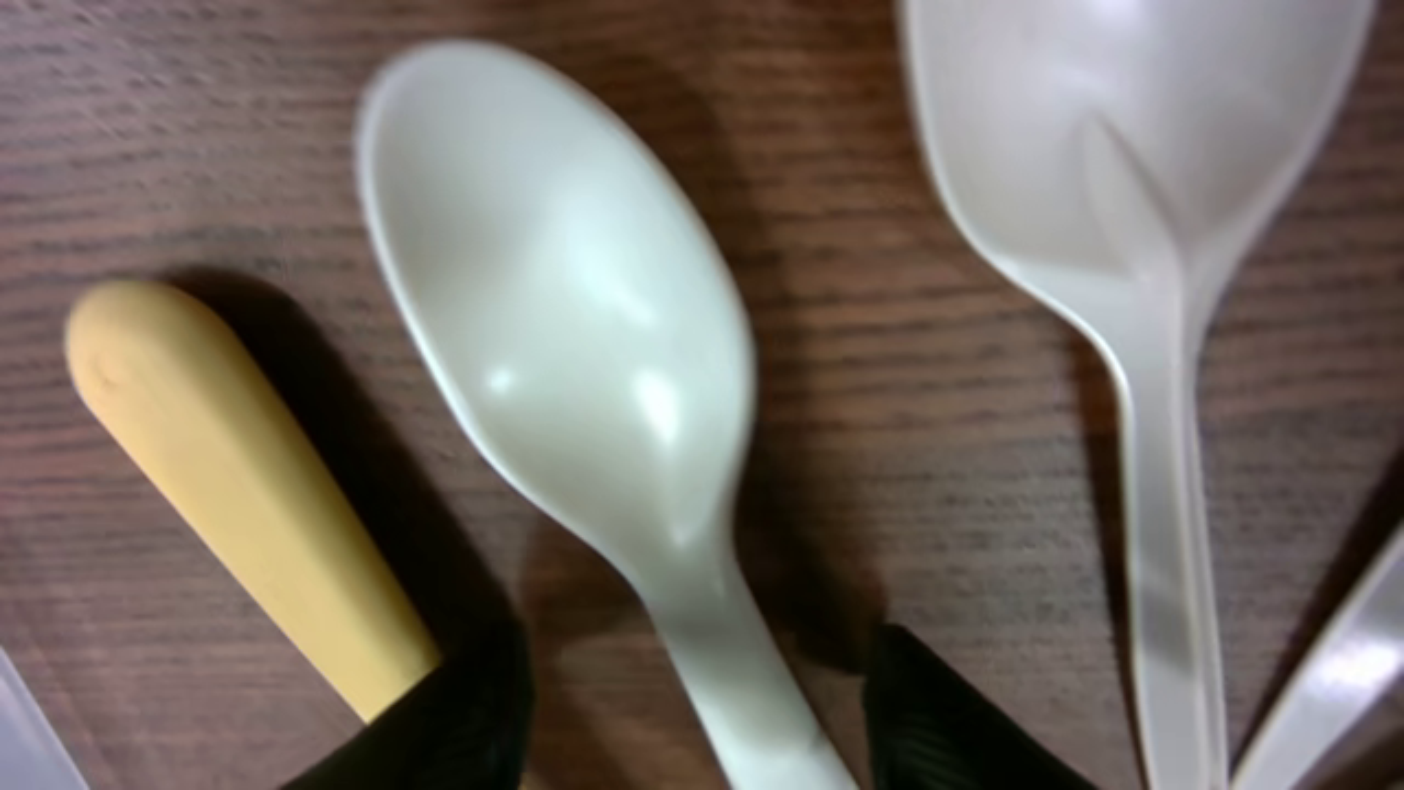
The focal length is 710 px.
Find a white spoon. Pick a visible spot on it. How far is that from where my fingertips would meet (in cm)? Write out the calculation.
Where the fingertips would meet: at (694, 654), depth ~ 9.5 cm
White spoon: at (582, 330), depth ~ 7.7 cm
Forward = object depth - fingertip depth = 7.7 - 9.5 = -1.8 cm
Right of the fingertips ~ -1.2 cm
Down from the fingertips ~ -4.2 cm
Total distance = sqrt(forward**2 + right**2 + down**2) = sqrt((-1.8)**2 + (-1.2)**2 + (-4.2)**2) = 4.7 cm
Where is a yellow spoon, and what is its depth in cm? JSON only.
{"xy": [242, 483], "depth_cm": 8.5}
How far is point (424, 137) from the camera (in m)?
0.07
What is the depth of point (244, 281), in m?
0.08
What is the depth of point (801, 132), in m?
0.07
